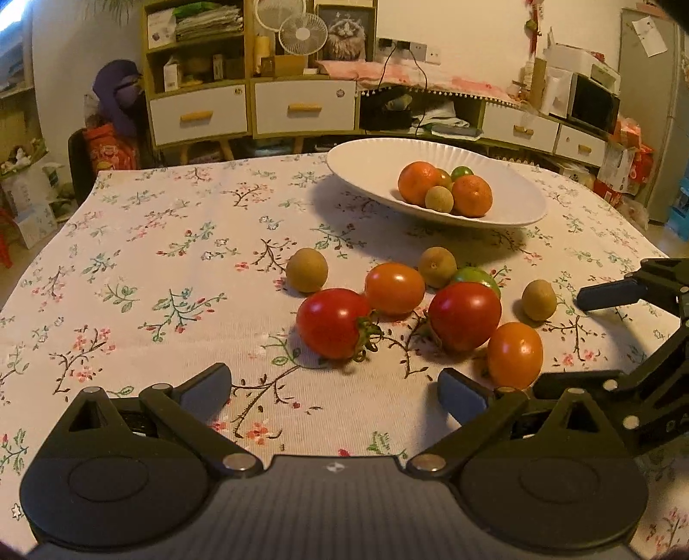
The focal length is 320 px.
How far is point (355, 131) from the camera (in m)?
1.089
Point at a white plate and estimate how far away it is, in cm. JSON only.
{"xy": [516, 202], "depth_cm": 26.2}
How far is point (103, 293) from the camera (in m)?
0.190
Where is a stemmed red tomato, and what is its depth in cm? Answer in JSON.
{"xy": [333, 323], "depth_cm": 14.6}
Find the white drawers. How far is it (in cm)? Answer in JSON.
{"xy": [303, 107], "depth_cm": 99.6}
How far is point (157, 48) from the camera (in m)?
0.741
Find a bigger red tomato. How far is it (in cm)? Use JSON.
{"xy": [465, 316], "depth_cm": 14.8}
